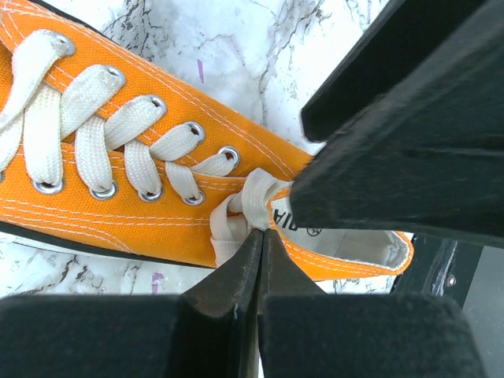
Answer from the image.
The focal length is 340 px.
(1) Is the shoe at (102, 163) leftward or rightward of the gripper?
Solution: Left
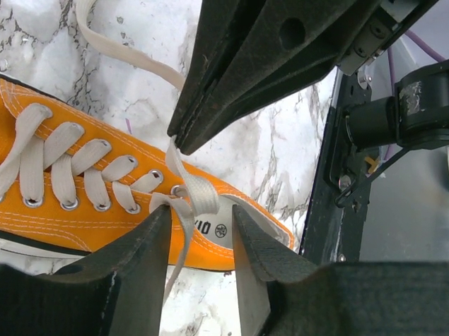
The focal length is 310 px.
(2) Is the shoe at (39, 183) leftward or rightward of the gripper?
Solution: Left
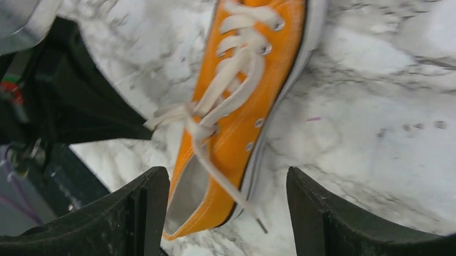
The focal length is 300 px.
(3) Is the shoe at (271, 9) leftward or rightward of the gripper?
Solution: Right
